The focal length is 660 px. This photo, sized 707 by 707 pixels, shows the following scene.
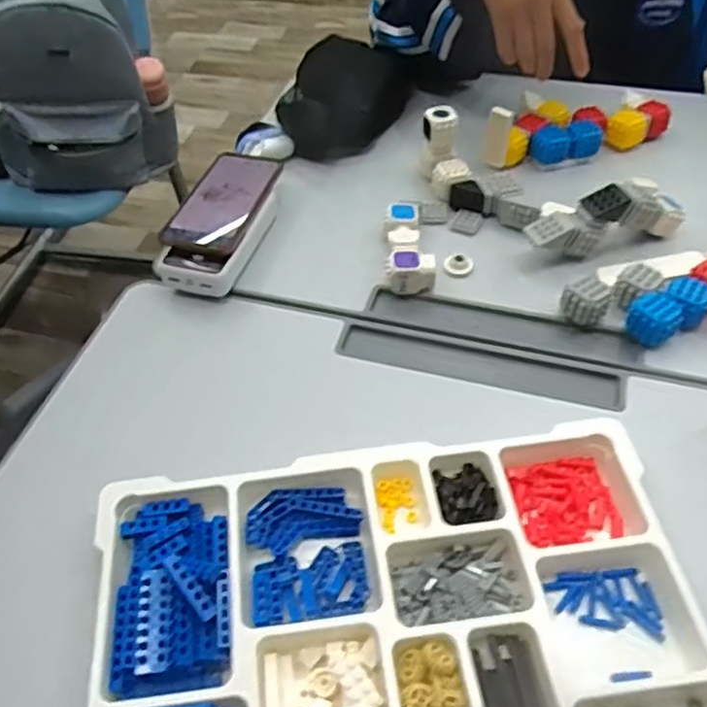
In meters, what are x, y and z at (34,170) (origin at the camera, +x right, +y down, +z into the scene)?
(-0.567, -0.325, 1.147)

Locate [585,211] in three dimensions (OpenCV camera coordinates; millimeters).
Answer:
(214, -132, 620)

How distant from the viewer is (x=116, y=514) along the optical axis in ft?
1.497

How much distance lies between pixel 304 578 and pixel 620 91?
2.224ft

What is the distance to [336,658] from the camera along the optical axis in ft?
1.323

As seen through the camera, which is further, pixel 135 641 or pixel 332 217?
pixel 332 217

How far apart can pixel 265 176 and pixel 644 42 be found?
55.6 cm

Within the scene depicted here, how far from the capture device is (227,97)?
1.992m

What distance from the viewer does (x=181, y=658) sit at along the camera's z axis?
39.0cm

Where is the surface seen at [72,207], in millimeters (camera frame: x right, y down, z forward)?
(-526, -273, 1210)

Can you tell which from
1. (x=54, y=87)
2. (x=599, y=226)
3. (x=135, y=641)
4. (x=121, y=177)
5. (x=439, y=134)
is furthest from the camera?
(x=121, y=177)

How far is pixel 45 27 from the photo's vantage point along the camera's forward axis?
0.946 meters

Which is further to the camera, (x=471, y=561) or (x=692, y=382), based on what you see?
(x=692, y=382)

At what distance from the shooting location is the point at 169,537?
17.67 inches

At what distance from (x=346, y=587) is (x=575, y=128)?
1.825ft

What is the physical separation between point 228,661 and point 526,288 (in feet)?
1.350

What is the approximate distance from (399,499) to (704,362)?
289 mm

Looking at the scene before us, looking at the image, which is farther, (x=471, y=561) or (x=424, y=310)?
(x=424, y=310)

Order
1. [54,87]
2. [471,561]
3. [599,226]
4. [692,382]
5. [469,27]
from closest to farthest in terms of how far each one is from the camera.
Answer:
[471,561], [692,382], [599,226], [469,27], [54,87]

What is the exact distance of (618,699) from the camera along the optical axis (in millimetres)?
384

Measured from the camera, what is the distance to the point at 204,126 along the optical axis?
6.346 ft

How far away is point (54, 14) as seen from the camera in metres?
0.942

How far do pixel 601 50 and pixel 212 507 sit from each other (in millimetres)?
785
